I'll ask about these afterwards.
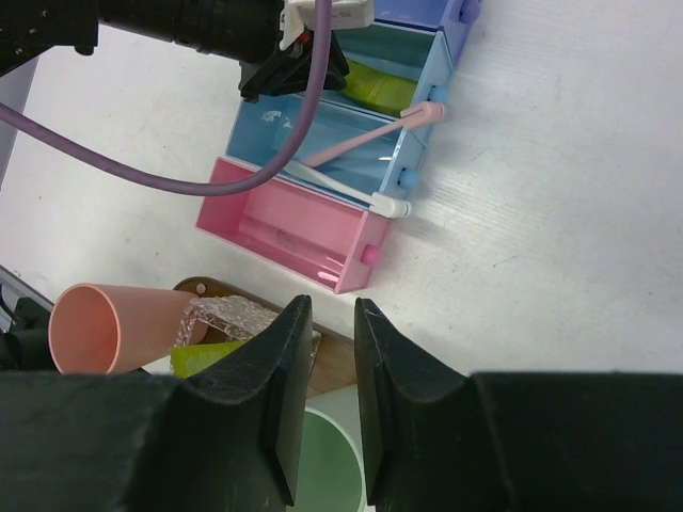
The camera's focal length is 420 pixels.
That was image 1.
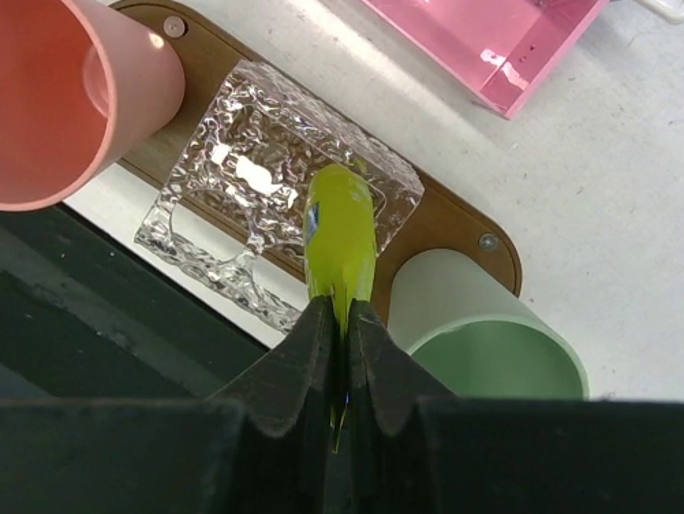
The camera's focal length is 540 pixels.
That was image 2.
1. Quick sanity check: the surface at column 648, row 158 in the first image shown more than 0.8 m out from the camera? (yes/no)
no
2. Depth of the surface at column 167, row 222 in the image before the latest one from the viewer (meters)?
around 0.521 m
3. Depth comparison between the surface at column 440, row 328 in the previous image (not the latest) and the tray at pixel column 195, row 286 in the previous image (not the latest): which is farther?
the tray at pixel column 195, row 286 in the previous image (not the latest)
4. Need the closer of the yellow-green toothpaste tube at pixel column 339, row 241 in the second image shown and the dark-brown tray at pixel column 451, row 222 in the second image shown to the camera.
the yellow-green toothpaste tube
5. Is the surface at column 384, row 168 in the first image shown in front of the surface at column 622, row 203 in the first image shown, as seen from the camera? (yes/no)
no
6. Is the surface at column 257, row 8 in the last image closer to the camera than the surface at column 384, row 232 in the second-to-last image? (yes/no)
yes
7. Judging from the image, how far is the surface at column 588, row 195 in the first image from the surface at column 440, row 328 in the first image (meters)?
around 0.169 m
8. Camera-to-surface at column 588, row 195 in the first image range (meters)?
around 0.348 m
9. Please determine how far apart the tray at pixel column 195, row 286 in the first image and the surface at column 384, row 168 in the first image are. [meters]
around 0.243 m
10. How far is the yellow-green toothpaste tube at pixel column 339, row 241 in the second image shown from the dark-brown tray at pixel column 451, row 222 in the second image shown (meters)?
around 0.182 m
